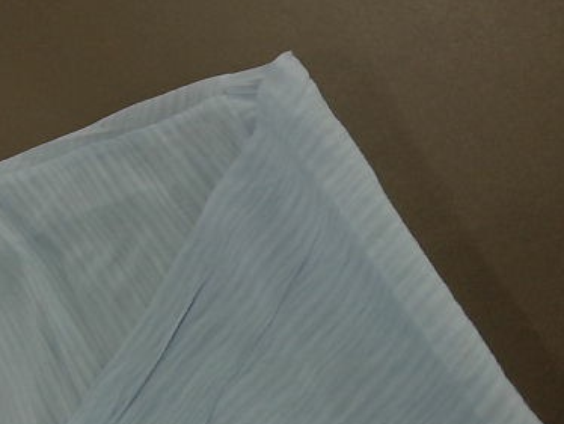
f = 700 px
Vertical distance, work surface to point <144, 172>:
0.0 cm
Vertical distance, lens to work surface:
27.2 cm
